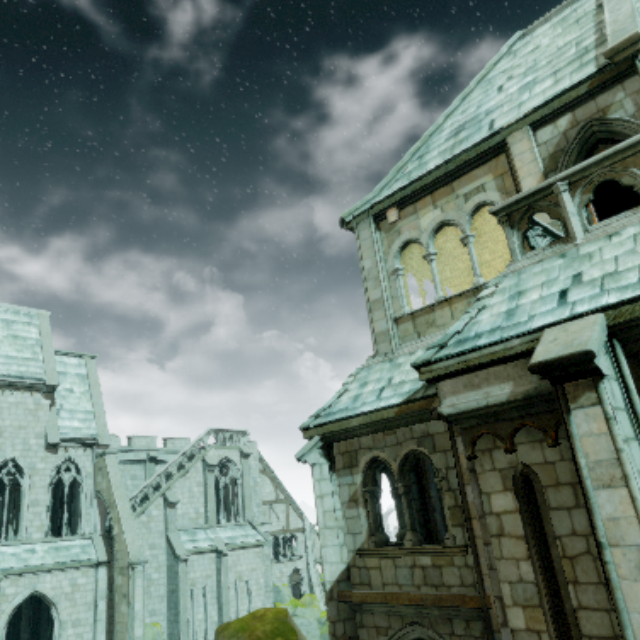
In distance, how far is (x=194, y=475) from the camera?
37329 mm

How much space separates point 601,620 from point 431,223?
8.81 meters

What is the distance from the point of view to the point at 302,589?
45.0 meters

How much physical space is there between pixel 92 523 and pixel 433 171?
91.8ft

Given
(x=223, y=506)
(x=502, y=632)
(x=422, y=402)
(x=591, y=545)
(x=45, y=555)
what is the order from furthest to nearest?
1. (x=223, y=506)
2. (x=45, y=555)
3. (x=422, y=402)
4. (x=502, y=632)
5. (x=591, y=545)

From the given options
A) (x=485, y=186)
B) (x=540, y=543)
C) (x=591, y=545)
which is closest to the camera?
(x=591, y=545)

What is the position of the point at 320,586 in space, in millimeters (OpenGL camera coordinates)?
(-192, -22120, -46184)

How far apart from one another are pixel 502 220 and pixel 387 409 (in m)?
4.49

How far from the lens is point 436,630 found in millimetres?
10446

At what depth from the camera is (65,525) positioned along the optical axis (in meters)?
29.7

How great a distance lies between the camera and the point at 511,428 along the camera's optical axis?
785 cm

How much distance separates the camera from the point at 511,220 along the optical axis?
9419 mm

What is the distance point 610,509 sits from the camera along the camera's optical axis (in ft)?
20.3

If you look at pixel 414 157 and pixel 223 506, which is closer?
pixel 414 157

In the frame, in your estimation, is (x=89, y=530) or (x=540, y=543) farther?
(x=89, y=530)

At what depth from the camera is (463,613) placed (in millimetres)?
10075

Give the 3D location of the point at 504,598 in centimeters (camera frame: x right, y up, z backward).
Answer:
(240, -368, -758)

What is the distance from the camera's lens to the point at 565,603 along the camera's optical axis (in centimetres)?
706

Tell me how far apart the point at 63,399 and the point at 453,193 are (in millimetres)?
28299

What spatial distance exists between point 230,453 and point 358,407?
97.0 ft

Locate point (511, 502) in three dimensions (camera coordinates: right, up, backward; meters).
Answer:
(2.54, -2.47, -7.72)

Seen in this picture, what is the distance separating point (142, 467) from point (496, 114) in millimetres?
32763

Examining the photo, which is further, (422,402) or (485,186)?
(485,186)
